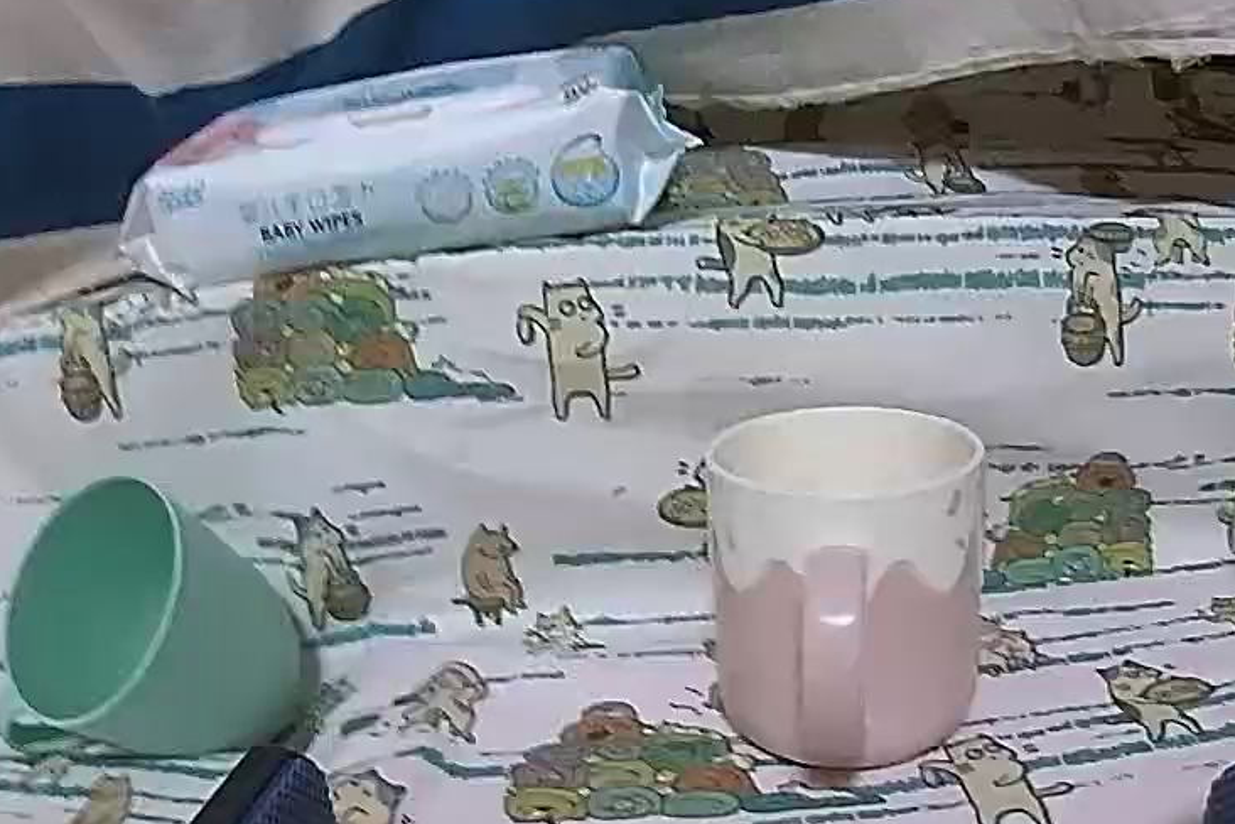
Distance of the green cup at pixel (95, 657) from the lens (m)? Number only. 0.314
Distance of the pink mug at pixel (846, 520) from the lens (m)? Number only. 0.270
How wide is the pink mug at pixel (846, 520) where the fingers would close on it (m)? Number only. 0.075
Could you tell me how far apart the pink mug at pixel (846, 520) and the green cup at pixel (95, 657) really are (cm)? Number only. 27.2
